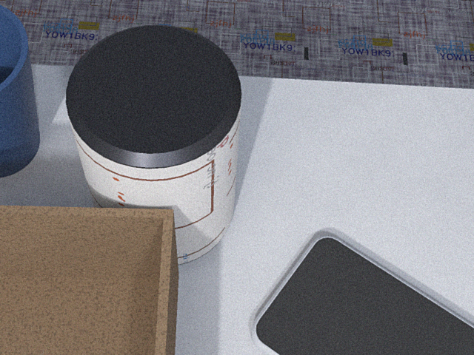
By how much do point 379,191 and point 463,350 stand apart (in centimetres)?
9.8

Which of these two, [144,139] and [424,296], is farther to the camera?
[424,296]

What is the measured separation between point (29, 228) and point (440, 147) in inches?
9.31

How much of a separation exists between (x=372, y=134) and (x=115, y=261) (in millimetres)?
170

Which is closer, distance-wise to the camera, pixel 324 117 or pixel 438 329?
pixel 438 329

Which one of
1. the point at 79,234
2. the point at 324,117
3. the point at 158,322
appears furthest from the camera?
the point at 324,117

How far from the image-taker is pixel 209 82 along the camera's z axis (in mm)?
314

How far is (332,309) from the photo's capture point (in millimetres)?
374

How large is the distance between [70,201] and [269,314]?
12.5 centimetres

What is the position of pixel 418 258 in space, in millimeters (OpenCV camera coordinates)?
(97, 43, 398)

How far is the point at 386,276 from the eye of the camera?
1.258 ft

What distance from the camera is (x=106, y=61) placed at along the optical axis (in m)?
0.317

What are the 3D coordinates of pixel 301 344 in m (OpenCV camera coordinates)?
(0.032, 0.081, 0.364)

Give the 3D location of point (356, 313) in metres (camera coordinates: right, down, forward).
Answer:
(0.060, 0.068, 0.373)

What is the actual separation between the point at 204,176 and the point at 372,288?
0.118 meters

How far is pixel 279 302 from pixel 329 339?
3.0 centimetres

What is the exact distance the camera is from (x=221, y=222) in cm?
37.5

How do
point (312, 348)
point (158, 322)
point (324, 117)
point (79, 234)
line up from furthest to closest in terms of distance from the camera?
point (324, 117) > point (312, 348) > point (79, 234) > point (158, 322)

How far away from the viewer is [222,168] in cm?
32.8

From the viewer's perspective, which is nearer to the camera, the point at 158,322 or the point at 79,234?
the point at 158,322

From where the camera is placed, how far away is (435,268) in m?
0.396

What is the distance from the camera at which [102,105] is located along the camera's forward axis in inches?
12.06

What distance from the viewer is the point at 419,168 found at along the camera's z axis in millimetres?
426
